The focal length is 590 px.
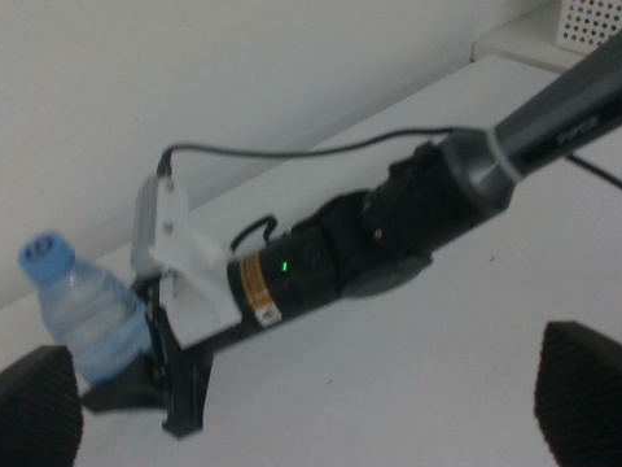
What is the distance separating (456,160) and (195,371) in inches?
9.13

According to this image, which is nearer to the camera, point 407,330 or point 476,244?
point 407,330

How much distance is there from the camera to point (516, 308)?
0.563m

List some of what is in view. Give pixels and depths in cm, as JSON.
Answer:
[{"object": "bottle", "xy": [90, 311], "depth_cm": 36.8}]

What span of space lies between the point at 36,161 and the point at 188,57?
0.200 m

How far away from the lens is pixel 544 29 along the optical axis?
0.998 metres

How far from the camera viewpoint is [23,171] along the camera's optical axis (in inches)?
23.67

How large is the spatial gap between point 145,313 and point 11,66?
306mm

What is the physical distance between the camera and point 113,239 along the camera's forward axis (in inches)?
28.27

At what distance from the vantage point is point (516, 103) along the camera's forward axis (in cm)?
81.4

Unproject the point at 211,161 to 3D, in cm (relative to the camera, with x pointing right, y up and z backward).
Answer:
(-12.9, 9.4, -75.9)

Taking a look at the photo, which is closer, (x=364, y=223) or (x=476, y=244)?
(x=364, y=223)

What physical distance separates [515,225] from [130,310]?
1.431ft

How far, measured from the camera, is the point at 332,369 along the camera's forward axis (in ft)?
1.712

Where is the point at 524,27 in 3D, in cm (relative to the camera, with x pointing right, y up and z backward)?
(35.7, 34.5, -100.7)

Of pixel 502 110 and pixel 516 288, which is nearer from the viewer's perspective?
pixel 516 288

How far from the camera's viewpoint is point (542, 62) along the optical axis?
910mm

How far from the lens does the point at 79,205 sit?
66.4cm
